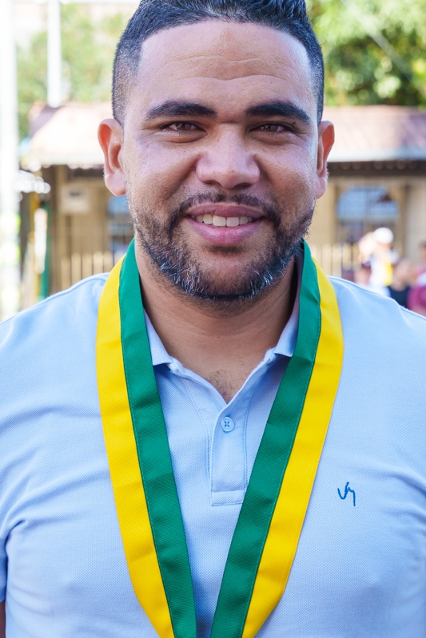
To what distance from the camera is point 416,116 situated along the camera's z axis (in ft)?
60.8

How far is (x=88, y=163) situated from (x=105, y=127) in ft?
50.9

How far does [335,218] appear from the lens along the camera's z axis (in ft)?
60.2

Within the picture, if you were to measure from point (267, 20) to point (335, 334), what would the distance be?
49cm

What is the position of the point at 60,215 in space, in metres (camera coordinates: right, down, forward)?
(-2.34, -1.58, 17.95)

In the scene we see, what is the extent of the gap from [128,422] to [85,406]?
8cm

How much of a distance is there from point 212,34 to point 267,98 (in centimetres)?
12

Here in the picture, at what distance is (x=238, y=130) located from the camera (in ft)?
5.70

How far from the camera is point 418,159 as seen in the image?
17646 mm

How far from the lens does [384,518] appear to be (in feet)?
5.35

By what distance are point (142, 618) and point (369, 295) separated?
710mm

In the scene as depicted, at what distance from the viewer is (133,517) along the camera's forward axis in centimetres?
162

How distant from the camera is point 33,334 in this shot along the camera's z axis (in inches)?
71.9

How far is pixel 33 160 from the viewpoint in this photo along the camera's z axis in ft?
56.0

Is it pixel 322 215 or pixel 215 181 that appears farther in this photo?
pixel 322 215

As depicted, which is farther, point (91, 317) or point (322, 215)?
point (322, 215)

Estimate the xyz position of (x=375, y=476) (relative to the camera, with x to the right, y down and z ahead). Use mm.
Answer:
(237, 229, 1656)

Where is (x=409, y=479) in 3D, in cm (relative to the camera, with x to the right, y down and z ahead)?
(29, 24, 167)

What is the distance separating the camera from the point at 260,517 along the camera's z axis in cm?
161

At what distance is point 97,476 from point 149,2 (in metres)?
0.74
